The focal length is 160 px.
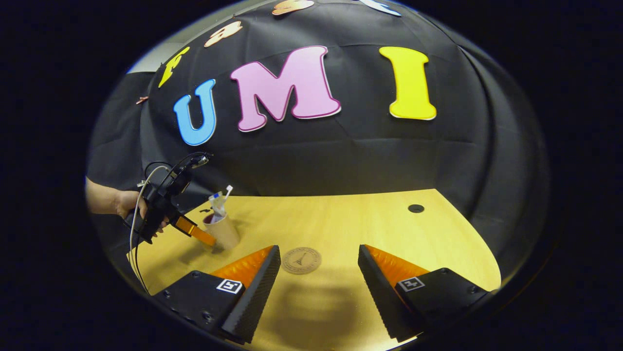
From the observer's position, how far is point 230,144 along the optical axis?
0.562 m

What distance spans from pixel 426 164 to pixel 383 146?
17.2 centimetres

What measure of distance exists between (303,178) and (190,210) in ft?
2.715

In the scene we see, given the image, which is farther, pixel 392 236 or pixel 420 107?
pixel 420 107

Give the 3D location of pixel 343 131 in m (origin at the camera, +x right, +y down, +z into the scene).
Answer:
(0.094, -0.166, 0.447)

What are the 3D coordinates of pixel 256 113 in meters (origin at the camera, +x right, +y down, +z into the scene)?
(-0.197, -0.264, 0.476)

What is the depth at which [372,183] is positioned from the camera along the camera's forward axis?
0.510m

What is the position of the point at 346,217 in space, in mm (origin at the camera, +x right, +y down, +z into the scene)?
(96, 118, 418)

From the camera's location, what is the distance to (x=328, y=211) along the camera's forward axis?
1.524 feet

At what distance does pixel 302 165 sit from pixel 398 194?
0.357 m

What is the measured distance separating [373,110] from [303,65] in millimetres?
273

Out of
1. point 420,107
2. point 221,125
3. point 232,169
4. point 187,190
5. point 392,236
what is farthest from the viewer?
point 187,190

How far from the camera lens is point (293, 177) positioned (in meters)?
0.579

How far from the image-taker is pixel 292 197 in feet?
1.991

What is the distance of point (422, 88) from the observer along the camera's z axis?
0.304 meters

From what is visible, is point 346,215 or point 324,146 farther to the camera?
point 324,146

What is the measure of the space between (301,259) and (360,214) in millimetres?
221

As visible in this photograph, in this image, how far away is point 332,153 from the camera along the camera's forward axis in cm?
49.3

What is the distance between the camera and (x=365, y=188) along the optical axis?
1.730 ft

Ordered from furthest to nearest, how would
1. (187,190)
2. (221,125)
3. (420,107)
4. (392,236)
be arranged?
1. (187,190)
2. (221,125)
3. (420,107)
4. (392,236)

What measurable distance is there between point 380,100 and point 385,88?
0.161 ft

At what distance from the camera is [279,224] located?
43.2cm
